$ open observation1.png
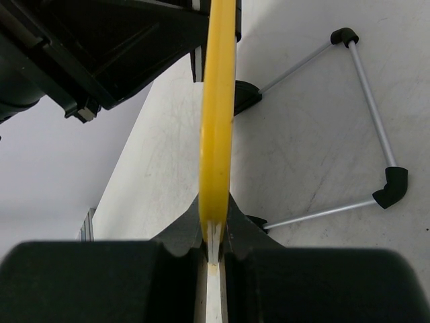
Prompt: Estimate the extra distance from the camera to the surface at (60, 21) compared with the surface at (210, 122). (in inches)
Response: 2.9 in

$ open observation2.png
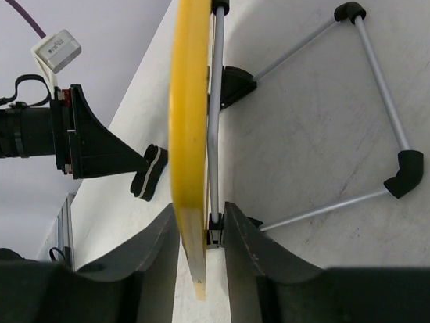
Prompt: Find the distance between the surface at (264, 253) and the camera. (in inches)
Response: 3.3 in

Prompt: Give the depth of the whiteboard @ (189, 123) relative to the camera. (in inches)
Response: 2.9 in

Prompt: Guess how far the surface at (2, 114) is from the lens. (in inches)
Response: 12.3 in

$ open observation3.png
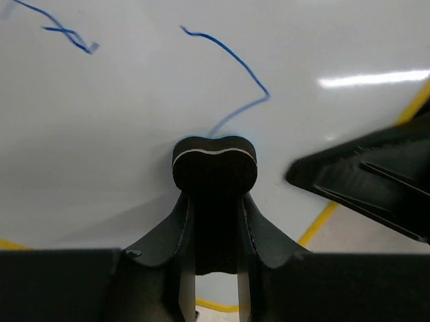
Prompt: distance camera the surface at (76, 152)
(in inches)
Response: 5.1 in

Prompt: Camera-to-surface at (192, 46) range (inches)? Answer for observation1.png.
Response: 6.5 in

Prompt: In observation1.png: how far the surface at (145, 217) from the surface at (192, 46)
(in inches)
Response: 13.3 in

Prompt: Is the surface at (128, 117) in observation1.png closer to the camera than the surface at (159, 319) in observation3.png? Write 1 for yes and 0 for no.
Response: 0

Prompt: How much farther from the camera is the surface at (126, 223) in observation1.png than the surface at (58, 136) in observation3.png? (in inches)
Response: 14.9 in

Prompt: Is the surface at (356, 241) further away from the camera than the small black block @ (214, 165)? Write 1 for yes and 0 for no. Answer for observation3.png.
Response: 1

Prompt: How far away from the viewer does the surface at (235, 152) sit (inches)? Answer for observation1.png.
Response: 11.7 in

